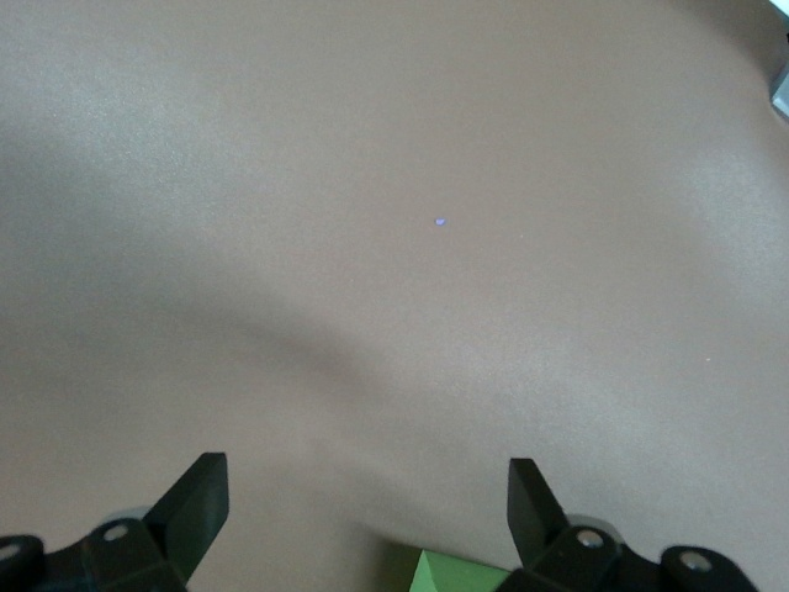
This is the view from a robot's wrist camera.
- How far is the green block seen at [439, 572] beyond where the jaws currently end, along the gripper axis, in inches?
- The green block seen at [439, 572]: 2.6 inches.
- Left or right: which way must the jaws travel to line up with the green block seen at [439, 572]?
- right
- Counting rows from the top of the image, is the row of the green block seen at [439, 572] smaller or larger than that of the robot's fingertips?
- The row number is larger for the green block seen at [439, 572].
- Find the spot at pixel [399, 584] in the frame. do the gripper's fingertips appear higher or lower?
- The gripper's fingertips are higher in the frame.
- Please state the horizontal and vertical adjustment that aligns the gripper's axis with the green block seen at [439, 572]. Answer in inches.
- Move the gripper 1.2 inches right and 3.1 inches down.
